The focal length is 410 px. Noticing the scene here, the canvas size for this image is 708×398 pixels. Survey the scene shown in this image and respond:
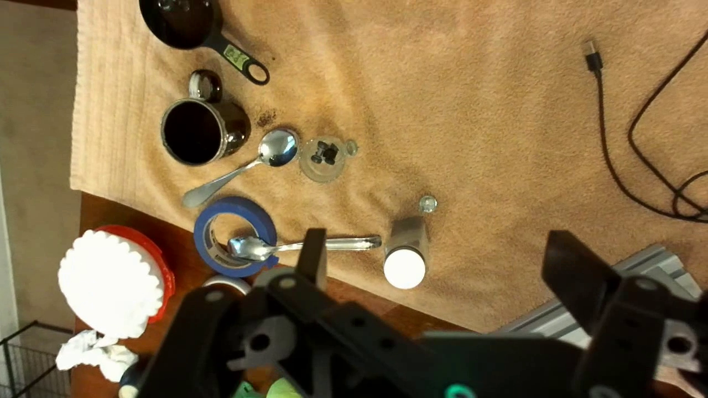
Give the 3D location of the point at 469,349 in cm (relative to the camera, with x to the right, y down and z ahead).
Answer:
(2.6, 3.4, 9.2)

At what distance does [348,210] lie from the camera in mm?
519

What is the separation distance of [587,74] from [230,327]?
0.46m

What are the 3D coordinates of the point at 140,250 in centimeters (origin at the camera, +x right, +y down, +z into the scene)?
(-27.9, 6.5, 52.5)

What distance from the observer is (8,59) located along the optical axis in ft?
4.88

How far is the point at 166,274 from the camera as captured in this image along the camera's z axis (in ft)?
1.79

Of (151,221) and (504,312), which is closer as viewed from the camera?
(504,312)

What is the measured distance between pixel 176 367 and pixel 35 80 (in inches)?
73.79

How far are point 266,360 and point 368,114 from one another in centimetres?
39.3

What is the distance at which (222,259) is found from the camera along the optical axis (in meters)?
0.56

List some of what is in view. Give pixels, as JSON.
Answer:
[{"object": "glass cup", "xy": [322, 165]}]

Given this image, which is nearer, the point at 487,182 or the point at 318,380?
the point at 318,380

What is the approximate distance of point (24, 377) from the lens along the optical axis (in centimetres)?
197.9

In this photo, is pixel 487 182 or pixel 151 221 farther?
pixel 151 221

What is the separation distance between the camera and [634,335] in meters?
0.09

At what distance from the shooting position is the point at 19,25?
4.739ft

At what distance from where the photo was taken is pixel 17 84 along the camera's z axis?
1510 mm

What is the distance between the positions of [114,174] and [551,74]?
1.883 ft
